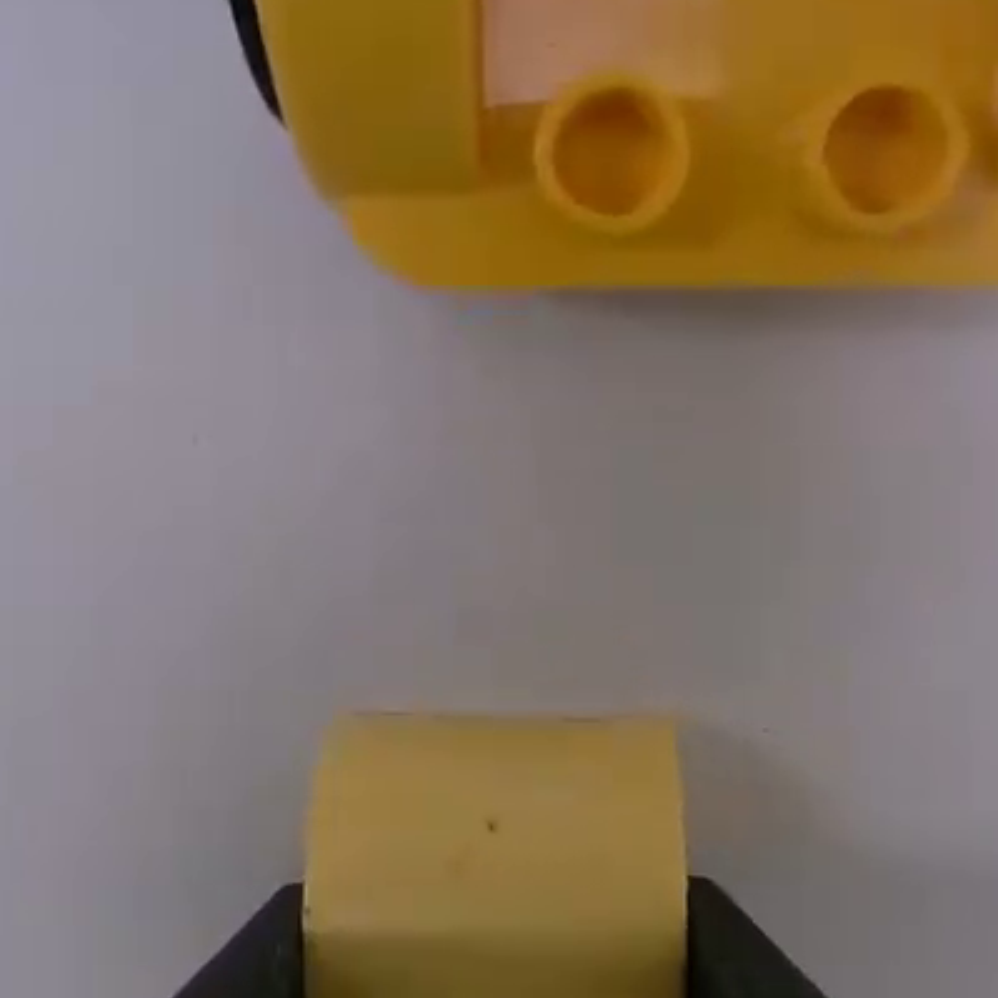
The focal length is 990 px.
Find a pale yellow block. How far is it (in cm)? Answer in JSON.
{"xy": [496, 879], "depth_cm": 8.0}
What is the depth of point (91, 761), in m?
0.098
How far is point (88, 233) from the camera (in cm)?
8.4
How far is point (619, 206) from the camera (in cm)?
6.2
